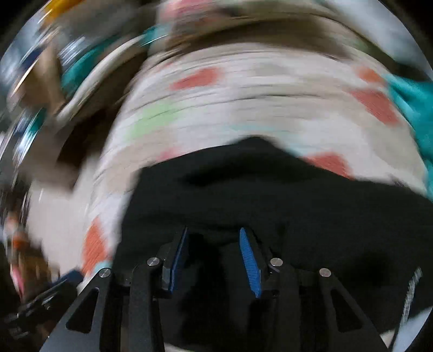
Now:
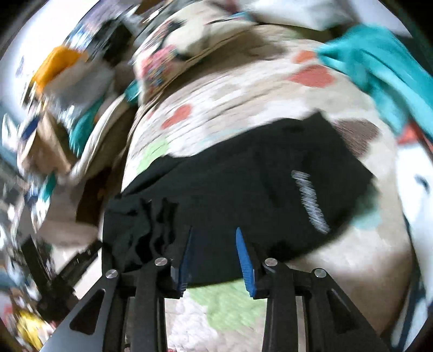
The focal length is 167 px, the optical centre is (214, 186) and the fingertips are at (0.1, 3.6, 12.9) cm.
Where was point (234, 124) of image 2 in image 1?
[274, 121]
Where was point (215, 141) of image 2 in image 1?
[242, 134]
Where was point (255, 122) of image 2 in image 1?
[304, 130]
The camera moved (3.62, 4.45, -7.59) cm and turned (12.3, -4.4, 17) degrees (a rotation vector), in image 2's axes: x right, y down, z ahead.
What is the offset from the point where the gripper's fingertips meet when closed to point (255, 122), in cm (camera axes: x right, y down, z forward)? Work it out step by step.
Match in image 1: (304, 130)
Lens distortion: too large to triangulate
Depth by eye ≈ 26.0 cm
Right of the camera ≈ 6.9 cm
Down from the camera ≈ -10.7 cm
From the fingertips = (right, down, depth) - fingertips = (6.9, -10.7, 26.0) - (0.1, 3.6, 12.9) = (6.8, -14.3, 13.1) cm
Would the fingertips close on that exact spot? no
